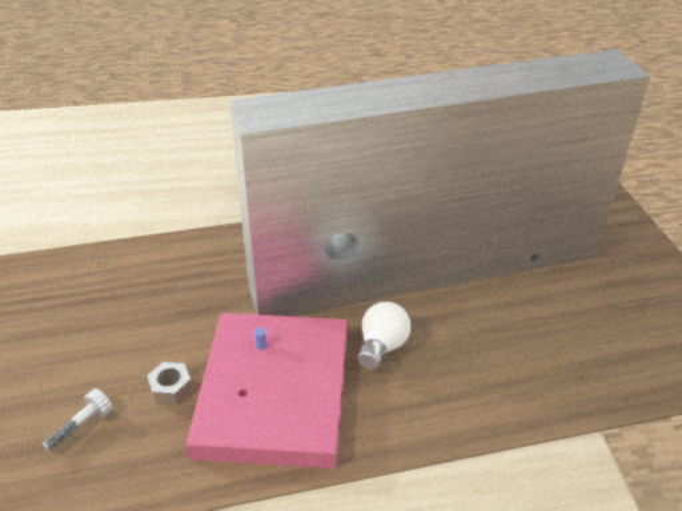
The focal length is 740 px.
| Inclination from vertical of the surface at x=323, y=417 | 90 deg |
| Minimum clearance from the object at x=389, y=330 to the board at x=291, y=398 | 0.7 cm |
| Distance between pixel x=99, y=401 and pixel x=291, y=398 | 9.3 cm |
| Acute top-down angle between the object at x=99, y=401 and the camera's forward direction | 36 deg |
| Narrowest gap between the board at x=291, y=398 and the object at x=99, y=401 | 4.2 cm |
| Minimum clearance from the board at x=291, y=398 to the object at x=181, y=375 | 0.7 cm |
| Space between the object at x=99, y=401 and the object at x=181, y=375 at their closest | 2.0 cm |
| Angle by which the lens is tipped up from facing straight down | 49 deg |
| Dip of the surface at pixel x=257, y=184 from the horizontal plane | 90 deg |
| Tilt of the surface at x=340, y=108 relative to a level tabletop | 0 deg |
